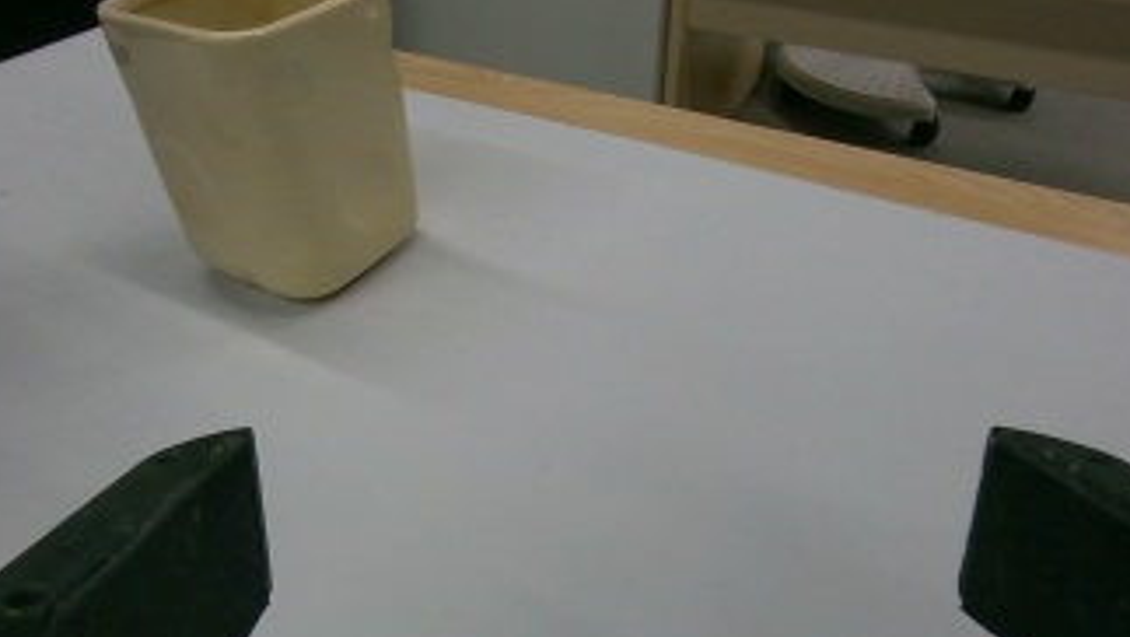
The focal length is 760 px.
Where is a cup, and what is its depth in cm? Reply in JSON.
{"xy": [271, 138], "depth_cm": 26.0}
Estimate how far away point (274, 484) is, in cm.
24.6
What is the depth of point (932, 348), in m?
0.286
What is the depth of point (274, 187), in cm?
27.2
